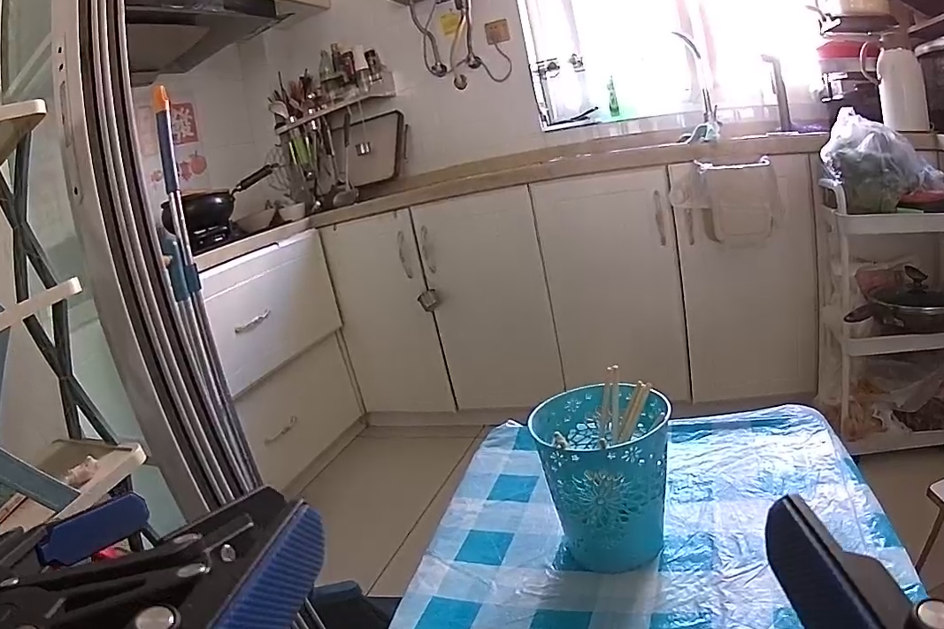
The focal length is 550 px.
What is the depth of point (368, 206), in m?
1.53
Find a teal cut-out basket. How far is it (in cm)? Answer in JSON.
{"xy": [607, 493], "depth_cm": 46.4}
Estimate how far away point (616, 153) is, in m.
1.30
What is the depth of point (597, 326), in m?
1.50
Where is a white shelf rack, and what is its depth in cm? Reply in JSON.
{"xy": [838, 225], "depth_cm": 101.7}
